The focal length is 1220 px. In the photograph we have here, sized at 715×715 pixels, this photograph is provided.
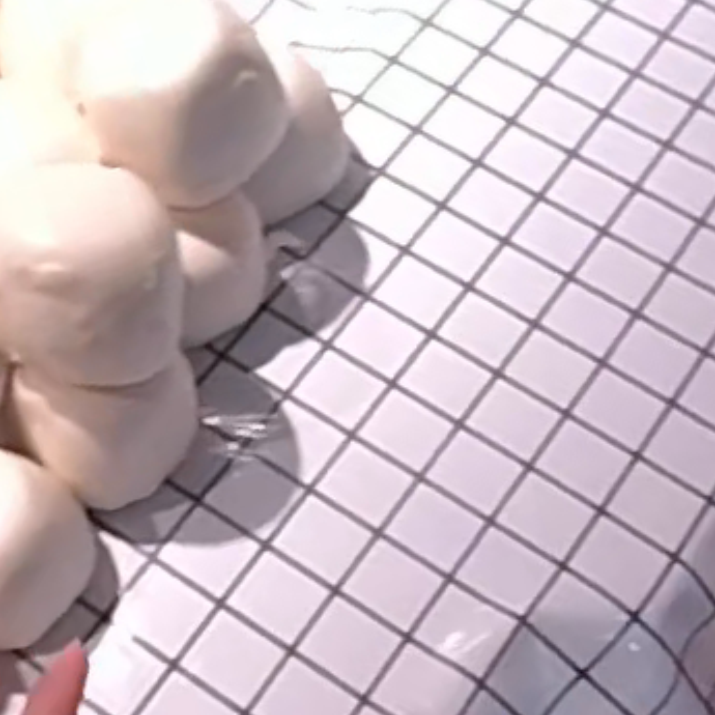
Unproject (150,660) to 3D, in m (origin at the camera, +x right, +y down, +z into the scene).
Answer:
(-0.096, 0.140, 0.553)

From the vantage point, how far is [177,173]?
554 millimetres

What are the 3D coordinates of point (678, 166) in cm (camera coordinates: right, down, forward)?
(17.8, -10.5, 68.8)

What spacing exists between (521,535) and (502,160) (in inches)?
8.82

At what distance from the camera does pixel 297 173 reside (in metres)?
0.644

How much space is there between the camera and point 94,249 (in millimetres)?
476

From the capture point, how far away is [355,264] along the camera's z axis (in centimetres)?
65.4

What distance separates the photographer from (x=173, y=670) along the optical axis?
551mm

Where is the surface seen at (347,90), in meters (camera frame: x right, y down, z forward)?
(-0.006, -0.153, 0.716)

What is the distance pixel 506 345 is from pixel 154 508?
0.647 ft

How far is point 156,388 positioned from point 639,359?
248 mm

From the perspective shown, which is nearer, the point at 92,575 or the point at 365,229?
the point at 92,575

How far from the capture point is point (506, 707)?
55.0cm

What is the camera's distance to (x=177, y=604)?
1.855 ft

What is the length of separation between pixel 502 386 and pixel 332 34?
0.862 feet

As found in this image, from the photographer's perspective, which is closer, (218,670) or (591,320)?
(218,670)

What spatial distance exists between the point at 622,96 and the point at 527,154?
2.81 inches

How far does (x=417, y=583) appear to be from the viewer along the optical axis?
567 mm

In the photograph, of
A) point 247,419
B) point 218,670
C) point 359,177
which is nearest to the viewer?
point 218,670

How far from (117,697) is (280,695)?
75 millimetres

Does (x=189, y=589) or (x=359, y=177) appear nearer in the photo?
(x=189, y=589)

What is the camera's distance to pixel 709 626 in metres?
0.586

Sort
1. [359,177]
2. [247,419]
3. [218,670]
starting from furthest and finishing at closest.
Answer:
[359,177] > [247,419] > [218,670]
